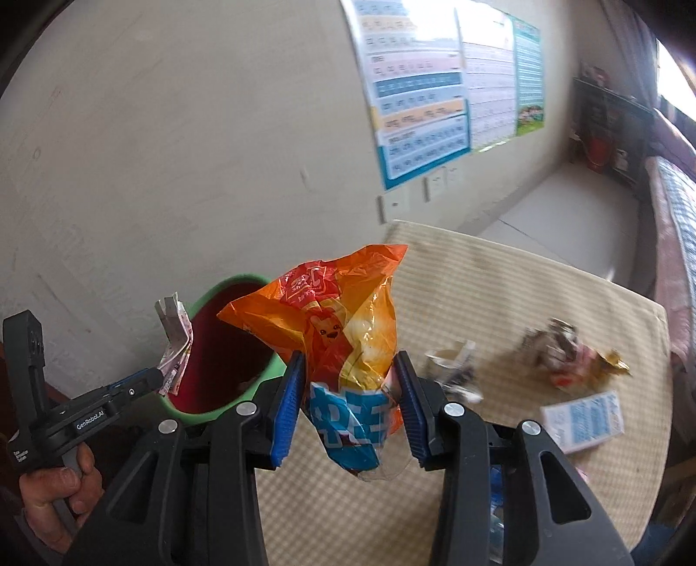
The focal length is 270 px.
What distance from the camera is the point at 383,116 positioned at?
520 millimetres

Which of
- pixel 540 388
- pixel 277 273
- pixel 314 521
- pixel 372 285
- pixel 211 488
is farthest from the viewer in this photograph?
pixel 277 273

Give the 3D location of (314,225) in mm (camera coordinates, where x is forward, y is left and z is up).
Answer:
(601, 78, 157)

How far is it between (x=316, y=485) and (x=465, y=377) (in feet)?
0.614

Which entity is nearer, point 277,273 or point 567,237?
point 277,273

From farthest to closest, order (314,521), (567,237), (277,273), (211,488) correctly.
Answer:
(567,237) → (277,273) → (314,521) → (211,488)

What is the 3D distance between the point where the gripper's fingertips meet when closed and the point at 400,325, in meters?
0.209

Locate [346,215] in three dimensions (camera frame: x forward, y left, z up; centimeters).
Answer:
(63.6, 0.4, 19.2)

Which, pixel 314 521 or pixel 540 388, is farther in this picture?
pixel 540 388

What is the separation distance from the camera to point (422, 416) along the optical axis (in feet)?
0.245

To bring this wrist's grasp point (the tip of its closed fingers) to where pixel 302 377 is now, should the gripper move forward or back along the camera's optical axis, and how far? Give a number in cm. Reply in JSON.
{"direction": "back", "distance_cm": 2.1}

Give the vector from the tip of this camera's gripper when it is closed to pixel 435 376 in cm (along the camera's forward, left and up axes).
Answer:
(11.3, -8.4, -4.4)

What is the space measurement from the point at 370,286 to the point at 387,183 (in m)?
0.599

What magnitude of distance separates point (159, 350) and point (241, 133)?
52.1 cm

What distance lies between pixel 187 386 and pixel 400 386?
1.353 feet

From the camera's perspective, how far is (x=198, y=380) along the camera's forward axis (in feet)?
1.328

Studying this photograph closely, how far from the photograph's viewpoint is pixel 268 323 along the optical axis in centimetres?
13.3

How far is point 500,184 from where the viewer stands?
0.964 meters

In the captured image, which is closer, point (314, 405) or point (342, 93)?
point (314, 405)

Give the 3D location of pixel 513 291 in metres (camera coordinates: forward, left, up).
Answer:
(0.317, -0.227, 0.004)

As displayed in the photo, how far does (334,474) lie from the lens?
8.91 inches

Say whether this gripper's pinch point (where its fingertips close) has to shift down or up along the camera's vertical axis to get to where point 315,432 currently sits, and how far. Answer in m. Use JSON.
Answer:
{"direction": "down", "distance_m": 0.113}

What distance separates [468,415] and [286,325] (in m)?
0.093

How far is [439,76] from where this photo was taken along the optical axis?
0.512 metres

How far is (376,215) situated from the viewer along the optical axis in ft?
2.261

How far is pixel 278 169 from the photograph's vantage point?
1.553 feet

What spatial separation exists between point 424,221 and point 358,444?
2.693ft
